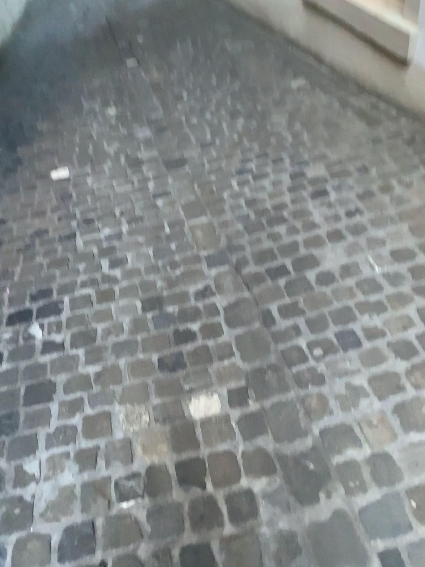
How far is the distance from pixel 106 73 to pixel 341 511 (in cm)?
419

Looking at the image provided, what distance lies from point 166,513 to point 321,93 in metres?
2.66

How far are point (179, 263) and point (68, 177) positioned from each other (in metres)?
1.19

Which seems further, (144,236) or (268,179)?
(268,179)

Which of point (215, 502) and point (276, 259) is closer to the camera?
point (215, 502)

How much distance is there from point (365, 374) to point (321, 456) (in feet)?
0.96

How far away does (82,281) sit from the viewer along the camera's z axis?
197 cm

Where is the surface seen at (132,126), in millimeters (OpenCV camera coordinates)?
(-540, -1037, 3227)

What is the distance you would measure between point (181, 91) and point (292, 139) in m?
1.35

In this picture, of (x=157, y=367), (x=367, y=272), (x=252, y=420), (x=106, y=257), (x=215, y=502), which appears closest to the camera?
(x=215, y=502)

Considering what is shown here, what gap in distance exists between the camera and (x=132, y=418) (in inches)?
55.7

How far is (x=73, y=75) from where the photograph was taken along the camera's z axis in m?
4.41

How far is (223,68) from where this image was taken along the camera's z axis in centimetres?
378

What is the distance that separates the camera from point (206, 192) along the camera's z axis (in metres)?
2.37

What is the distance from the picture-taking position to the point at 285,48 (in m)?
3.82

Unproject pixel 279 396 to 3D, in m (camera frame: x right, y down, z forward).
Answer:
(0.20, 0.36, 1.41)

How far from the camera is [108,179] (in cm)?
267

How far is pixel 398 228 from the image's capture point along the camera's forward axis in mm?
1856

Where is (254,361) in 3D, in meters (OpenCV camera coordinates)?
(0.14, 0.27, 1.53)

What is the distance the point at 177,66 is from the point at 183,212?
2356 millimetres

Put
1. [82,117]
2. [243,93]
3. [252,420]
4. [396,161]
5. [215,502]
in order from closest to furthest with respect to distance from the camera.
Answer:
[215,502]
[252,420]
[396,161]
[243,93]
[82,117]

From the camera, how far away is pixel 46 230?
2.34 m

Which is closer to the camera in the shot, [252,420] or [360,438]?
[360,438]
